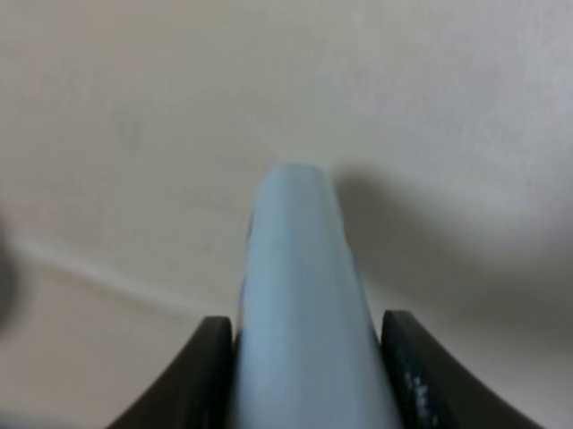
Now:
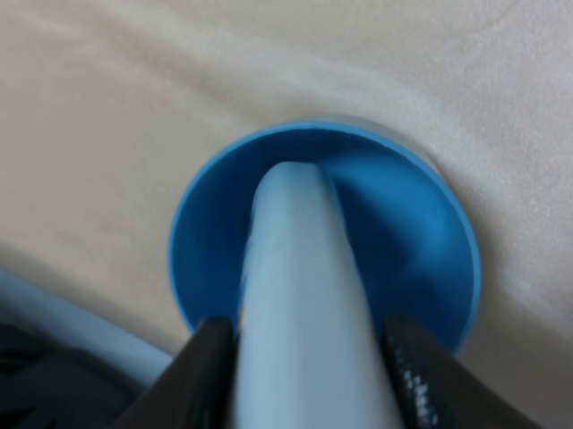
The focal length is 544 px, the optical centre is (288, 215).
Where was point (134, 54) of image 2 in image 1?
out of view
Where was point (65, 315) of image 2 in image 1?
out of view
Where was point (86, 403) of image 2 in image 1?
out of view
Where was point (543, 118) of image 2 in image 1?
out of view
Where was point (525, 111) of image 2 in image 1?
out of view
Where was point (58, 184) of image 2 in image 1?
out of view
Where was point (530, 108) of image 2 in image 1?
out of view
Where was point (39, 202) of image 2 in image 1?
out of view
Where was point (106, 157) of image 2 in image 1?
out of view
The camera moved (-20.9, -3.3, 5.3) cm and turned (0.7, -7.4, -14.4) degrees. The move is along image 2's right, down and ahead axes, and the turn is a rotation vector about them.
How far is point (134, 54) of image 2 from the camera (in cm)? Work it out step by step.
Match in image 1: out of view, so can't triangulate
Depth by eye ≈ 24.3 cm
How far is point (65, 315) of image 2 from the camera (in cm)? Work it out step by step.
Match in image 1: out of view, so can't triangulate
Depth by eye ≈ 51.0 cm
